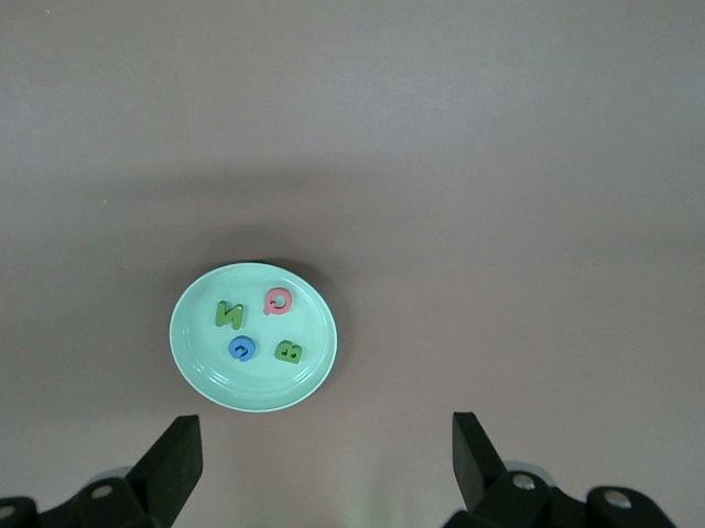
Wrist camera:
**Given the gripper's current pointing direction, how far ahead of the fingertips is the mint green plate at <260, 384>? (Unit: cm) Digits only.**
37.1

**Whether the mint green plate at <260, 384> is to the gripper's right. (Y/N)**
N

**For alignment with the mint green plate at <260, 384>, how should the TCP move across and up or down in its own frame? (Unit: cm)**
10.7 left, then 13.7 down

